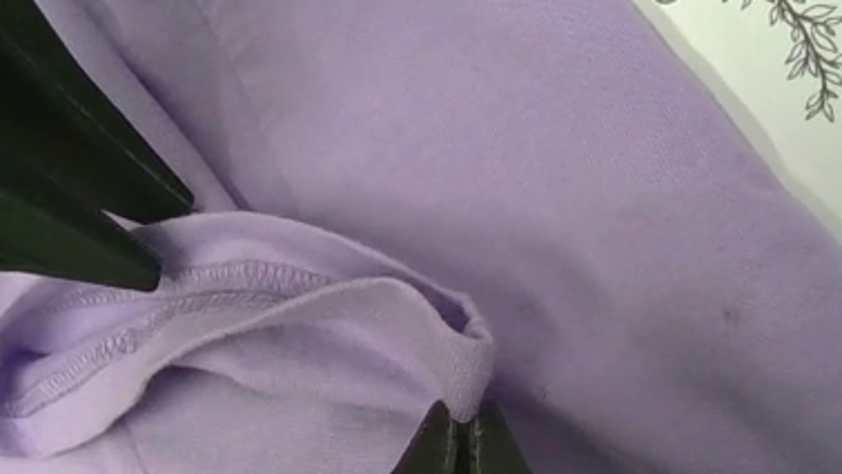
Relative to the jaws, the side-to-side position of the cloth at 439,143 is 0.5 centimeters left.
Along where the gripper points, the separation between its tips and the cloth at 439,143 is 5.1 centimeters.
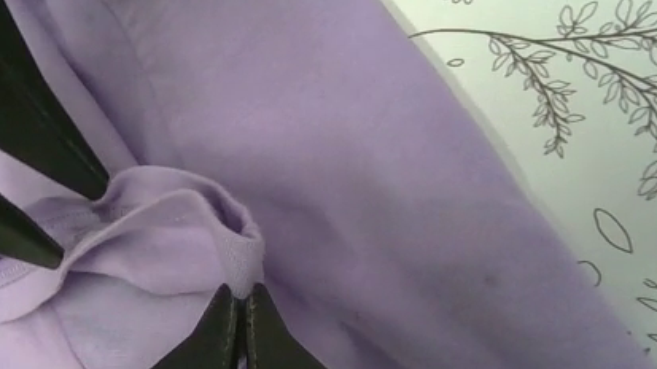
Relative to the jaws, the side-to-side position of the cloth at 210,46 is 1.1 centimeters left.
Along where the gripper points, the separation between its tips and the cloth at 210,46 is 9.0 centimeters.
